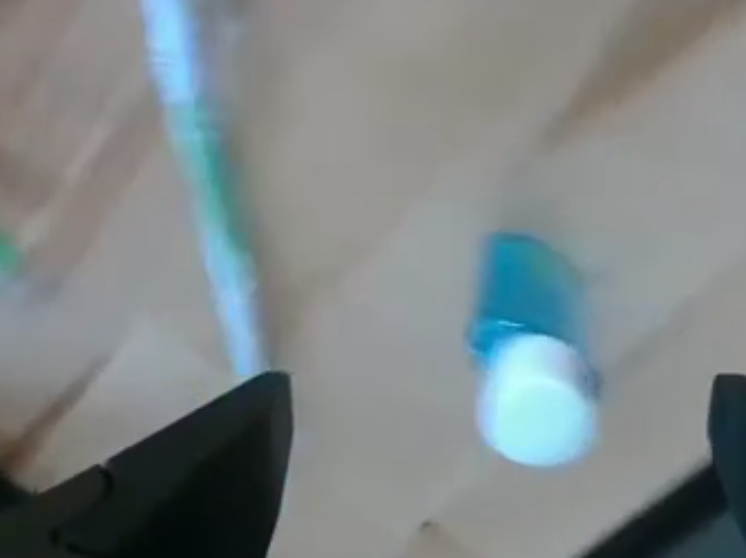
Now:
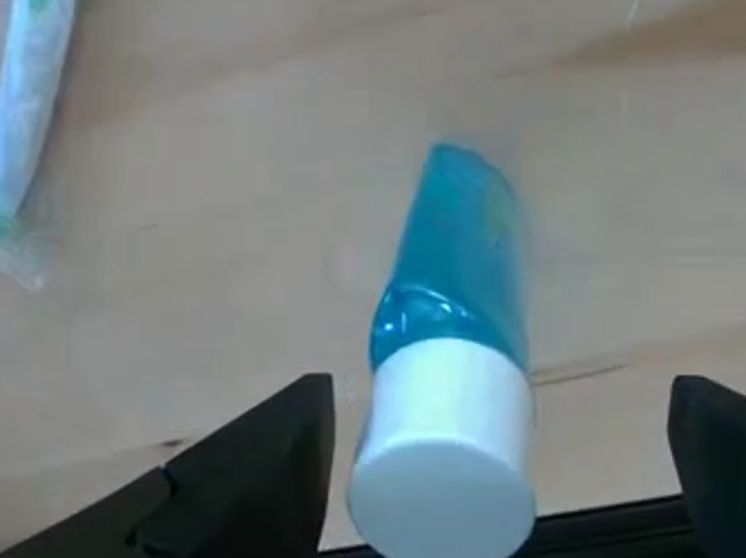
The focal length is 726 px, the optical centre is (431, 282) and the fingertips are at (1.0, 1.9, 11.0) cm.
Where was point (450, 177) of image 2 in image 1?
[504, 253]
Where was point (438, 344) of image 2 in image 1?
[515, 342]
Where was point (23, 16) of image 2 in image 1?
[231, 295]
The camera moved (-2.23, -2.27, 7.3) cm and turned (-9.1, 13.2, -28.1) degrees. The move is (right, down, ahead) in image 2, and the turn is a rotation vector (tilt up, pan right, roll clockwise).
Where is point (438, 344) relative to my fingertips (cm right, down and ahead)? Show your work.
Same point in image 1: (515, 342)
Lens distortion: small
Without the rotation = (515, 342) rotated by (9.1, -13.2, 28.1) degrees = (343, 223)
Parallax in y = 223 - 344 = -121 px
Pixels from centre = 223 - 282 = -59 px
Depth = (focal length · move down - pixels from centre · move ahead) / parallax = (726 · (-2.27) - (-59) · 7.3) / (-121) = (-1648.02 - (-430.7)) / (-121) = -1217.32 / (-121) = 10.1 cm
Right of the camera = (x - centre x) · depth / focal length = (438 - 431) · 10.1 / 726 = 0.1 cm
Down from the camera = (y - centre y) · depth / focal length = (344 - 282) · 10.1 / 726 = 0.9 cm
Offset = (right, down, depth) - fingertips = (0.1, 0.9, 10.1) - (1.0, 1.9, 11.0) = (-0.9, -1.0, -0.9) cm
Would the fingertips close on that exact spot? maybe
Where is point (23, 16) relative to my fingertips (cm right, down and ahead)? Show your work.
Same point in image 1: (231, 295)
Lens distortion: small
Without the rotation = (231, 295) rotated by (9.1, -13.2, 28.1) degrees = (85, 27)
Parallax in x = 85 - 23 = 62 px
Pixels from centre = 85 - 431 = -346 px
Depth = (focal length · move right - pixels from centre · move ahead) / parallax = (726 · (-2.23) - (-346) · 7.3) / 62 = (-1618.98 - (-2525.8)) / 62 = 906.82 / 62 = 14.6 cm
Right of the camera ≈ -8.3 cm
Down from the camera ≈ -5.5 cm
Offset = (right, down, depth) - fingertips = (-8.3, -5.5, 14.6) - (1.0, 1.9, 11.0) = (-9.3, -7.4, 3.6) cm
Would the fingertips close on that exact spot? no
